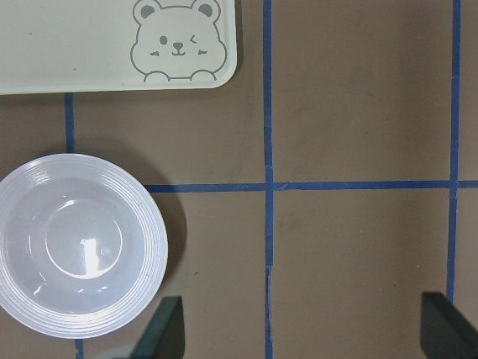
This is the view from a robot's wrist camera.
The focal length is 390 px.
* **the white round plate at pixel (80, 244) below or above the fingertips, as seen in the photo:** above
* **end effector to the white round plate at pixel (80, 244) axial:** 318 millimeters
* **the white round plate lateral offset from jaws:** left: 250 millimeters
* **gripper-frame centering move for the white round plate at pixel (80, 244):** left: 250 millimeters and down: 80 millimeters
